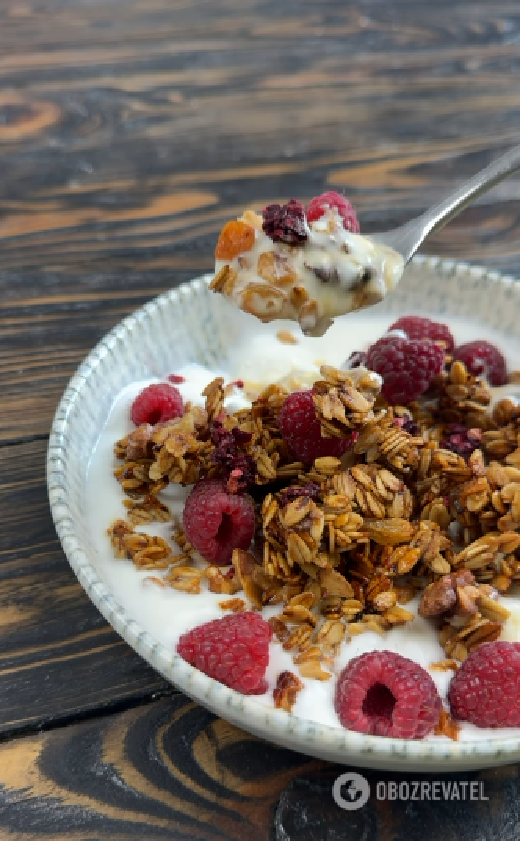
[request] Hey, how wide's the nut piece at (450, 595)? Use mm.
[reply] Approximately 9 millimetres.
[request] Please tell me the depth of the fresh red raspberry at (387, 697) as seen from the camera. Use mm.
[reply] It's roughly 263 millimetres from the lens.
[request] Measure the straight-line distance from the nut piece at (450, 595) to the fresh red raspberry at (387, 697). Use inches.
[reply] 1.0 inches
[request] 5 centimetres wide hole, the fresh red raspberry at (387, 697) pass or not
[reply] yes
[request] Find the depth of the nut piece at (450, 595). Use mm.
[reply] It's roughly 274 millimetres from the lens.
